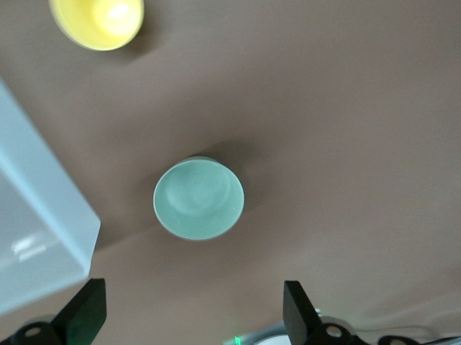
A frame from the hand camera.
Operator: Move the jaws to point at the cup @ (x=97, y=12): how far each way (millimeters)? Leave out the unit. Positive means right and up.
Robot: (-121, +224)
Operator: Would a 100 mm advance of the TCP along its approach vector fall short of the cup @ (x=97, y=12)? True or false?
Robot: True
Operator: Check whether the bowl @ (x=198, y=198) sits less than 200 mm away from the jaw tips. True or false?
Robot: False
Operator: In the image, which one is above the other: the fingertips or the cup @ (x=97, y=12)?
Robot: The cup @ (x=97, y=12)
